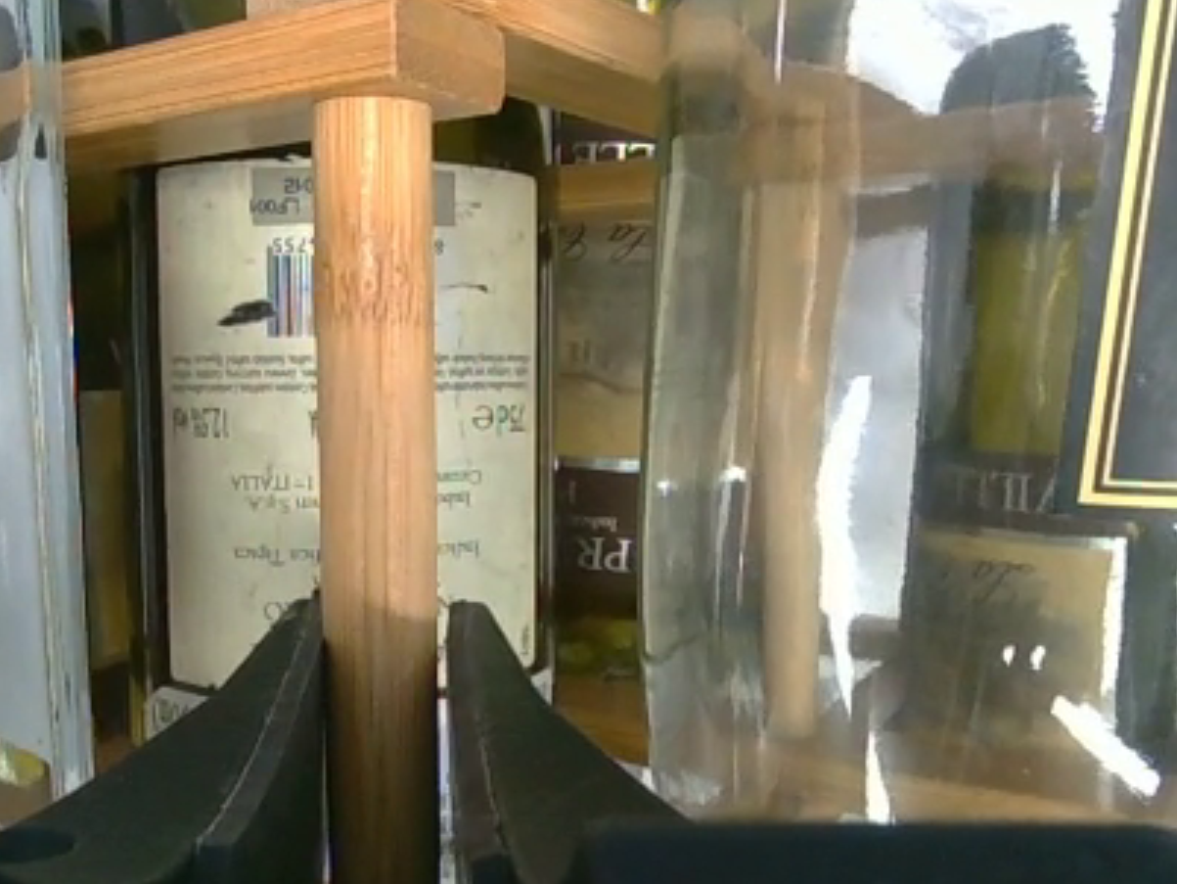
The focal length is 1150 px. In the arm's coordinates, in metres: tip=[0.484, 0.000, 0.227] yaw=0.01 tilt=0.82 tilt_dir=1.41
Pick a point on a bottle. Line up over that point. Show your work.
Bottle: pixel (224, 459)
Spot straight below the gripper: (395, 626)
Gap right in the image ≈ -0.022 m
Gap up in the image ≈ 0.020 m
Image right, in the arm's axes = (cos(yaw), sin(yaw)) = (cos(0.01), sin(0.01)) = (1.000, 0.010)
Image up, in the arm's axes = (-sin(yaw), cos(yaw)) = (-0.010, 1.000)
Move = gap right * image right + gap up * image up = -0.022 * (1.000, 0.010) + 0.020 * (-0.010, 1.000) = (-0.022, 0.020) m
Goal = tip + move = (0.484, 0.000) + (-0.022, 0.020) = (0.462, 0.020) m
Length of the move = sqrt((-0.022)^2 + 0.020^2) = 0.030 m
Lined up already (within 0.02 m)? 0.030 >= 0.02, so no
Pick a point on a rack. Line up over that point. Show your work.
Rack: pixel (394, 24)
Spot straight below the gripper: (395, 626)
Gap right in the image ≈ -0.003 m
Gap up in the image ≈ 0.066 m
Image right, in the arm's axes = (cos(yaw), sin(yaw)) = (cos(0.01), sin(0.01)) = (1.000, 0.010)
Image up, in the arm's axes = (-sin(yaw), cos(yaw)) = (-0.010, 1.000)
Move = gap right * image right + gap up * image up = -0.003 * (1.000, 0.010) + 0.066 * (-0.010, 1.000) = (-0.004, 0.066) m
Goal = tip + move = (0.484, 0.000) + (-0.004, 0.066) = (0.480, 0.066) m
Length of the move = sqrt((-0.004)^2 + 0.066^2) = 0.066 m
Lined up already (within 0.02 m)? 0.066 >= 0.02, so no
